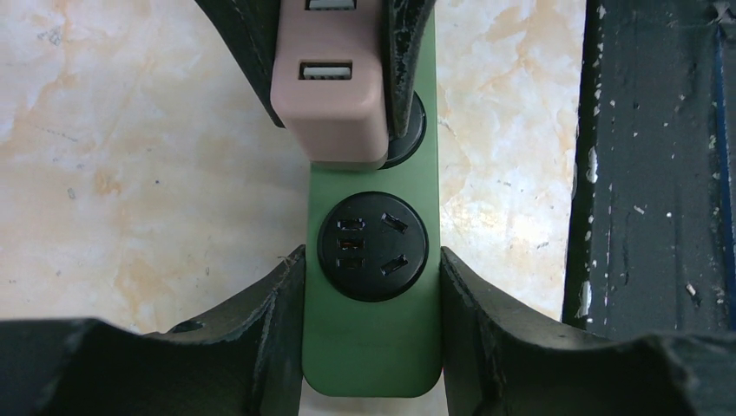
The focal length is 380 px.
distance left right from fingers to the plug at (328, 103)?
left by 1.0 cm
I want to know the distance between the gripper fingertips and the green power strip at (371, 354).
about 4.2 cm
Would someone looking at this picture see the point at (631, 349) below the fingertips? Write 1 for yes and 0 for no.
1
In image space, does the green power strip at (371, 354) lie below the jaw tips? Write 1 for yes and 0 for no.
1
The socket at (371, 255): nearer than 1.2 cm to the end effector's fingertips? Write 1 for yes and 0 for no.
0
